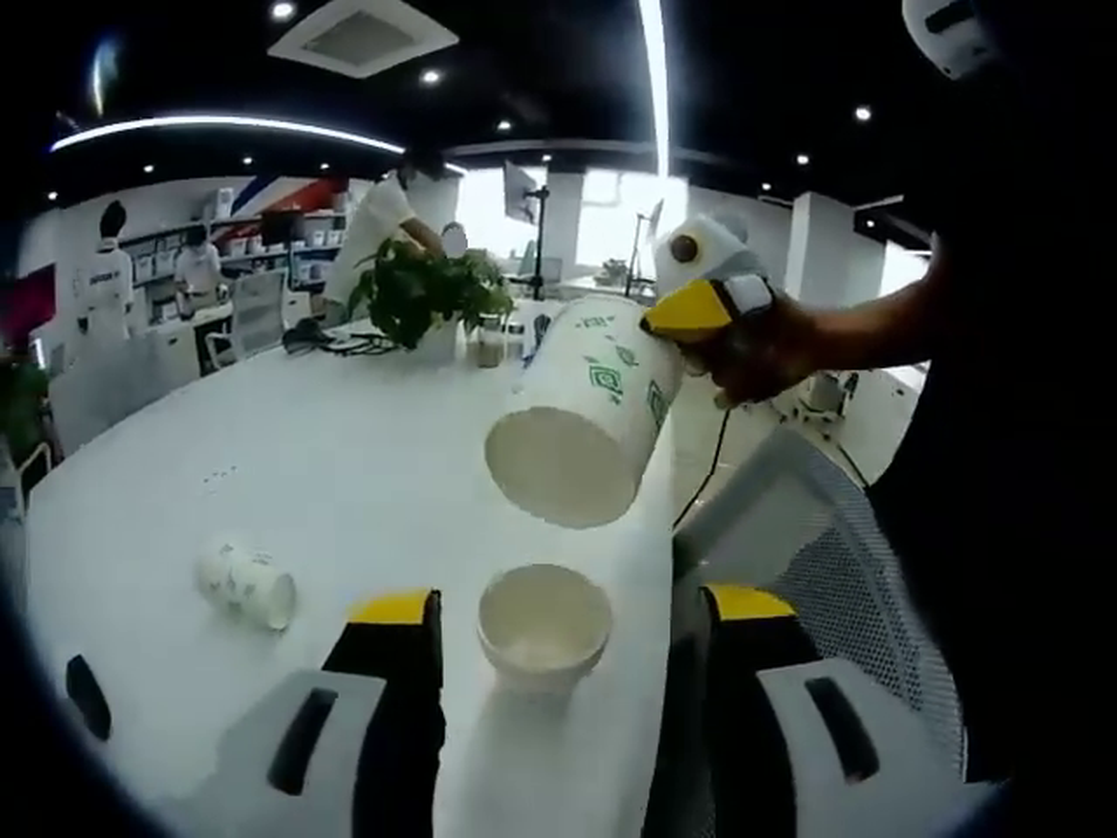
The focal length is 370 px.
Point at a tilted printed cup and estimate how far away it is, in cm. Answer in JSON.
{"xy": [585, 437], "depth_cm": 11.4}
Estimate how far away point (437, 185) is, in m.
5.027
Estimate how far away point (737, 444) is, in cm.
251.1
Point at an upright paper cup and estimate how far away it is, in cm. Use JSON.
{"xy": [545, 625], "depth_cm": 18.4}
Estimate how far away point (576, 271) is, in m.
5.222
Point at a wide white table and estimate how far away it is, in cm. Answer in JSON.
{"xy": [262, 472], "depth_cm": 39.4}
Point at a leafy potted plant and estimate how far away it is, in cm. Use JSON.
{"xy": [419, 288], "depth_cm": 71.1}
